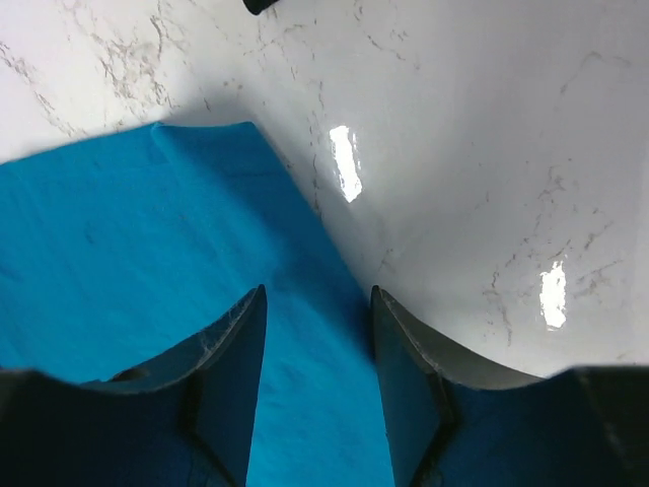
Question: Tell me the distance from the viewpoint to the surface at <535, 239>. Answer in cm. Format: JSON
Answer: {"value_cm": 12.1}

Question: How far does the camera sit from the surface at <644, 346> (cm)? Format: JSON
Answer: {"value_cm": 12.0}

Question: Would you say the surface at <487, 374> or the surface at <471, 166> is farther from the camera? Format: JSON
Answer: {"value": "surface at <471, 166>"}

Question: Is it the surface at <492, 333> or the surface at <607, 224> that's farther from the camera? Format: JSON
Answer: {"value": "surface at <492, 333>"}

